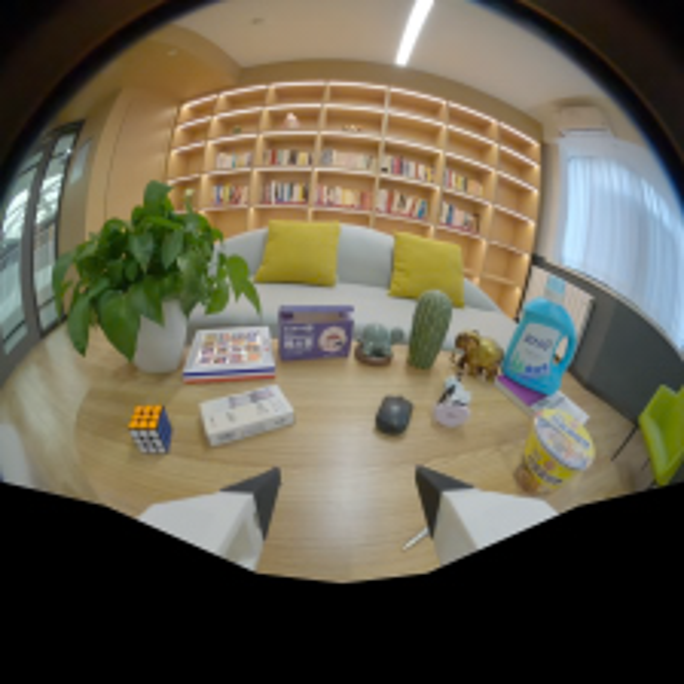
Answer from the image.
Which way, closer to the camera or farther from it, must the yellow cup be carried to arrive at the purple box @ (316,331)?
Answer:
Farther
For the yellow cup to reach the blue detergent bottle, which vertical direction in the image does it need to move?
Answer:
Up
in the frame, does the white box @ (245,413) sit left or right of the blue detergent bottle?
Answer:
Left
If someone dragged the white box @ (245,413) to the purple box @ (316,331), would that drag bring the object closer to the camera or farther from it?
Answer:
Farther
